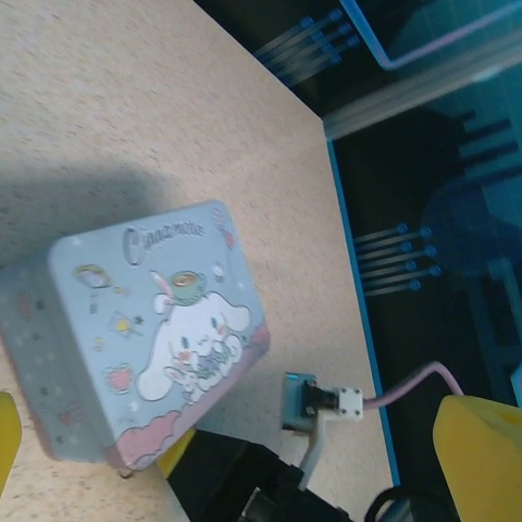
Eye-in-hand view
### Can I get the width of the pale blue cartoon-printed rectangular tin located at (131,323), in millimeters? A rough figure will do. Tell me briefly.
It measures about 127 mm.

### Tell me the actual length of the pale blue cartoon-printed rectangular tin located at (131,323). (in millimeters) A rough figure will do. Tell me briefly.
I'd guess 183 mm.

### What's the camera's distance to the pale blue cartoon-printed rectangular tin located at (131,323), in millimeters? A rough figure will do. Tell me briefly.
236 mm, roughly.

